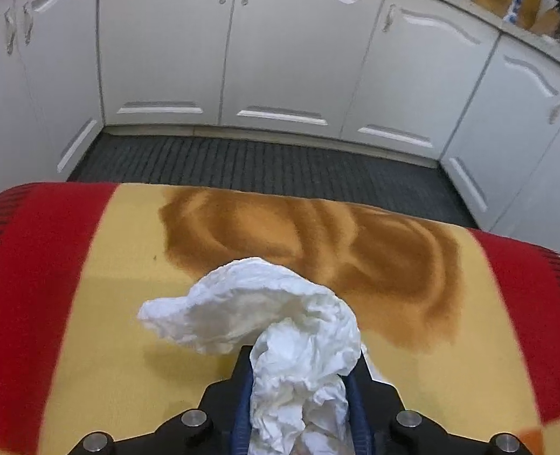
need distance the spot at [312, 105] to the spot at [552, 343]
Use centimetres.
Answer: 113.5 cm
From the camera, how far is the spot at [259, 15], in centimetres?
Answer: 91.1 cm
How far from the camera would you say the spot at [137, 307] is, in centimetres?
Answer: 14.5 cm
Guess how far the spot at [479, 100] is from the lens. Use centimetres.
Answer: 105.0 cm
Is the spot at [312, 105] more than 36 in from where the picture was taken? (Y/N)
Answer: Y
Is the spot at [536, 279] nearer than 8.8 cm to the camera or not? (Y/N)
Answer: N
